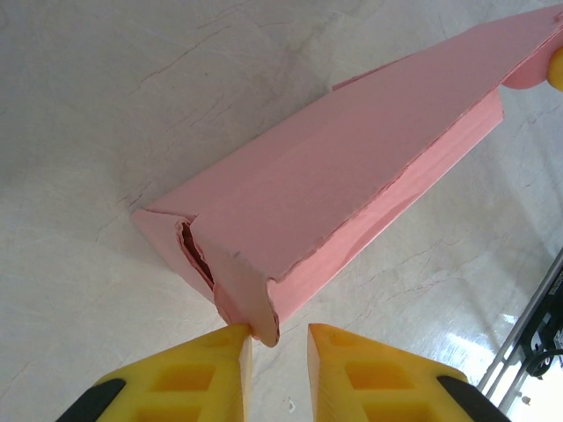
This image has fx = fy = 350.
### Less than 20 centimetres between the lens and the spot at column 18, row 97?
yes

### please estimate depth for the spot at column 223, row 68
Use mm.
about 200 millimetres

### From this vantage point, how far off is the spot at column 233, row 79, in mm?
about 204 millimetres

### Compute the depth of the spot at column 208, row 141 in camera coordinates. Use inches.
about 7.8 inches

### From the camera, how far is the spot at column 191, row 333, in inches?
about 7.6 inches

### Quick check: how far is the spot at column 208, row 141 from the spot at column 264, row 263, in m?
about 0.143 metres

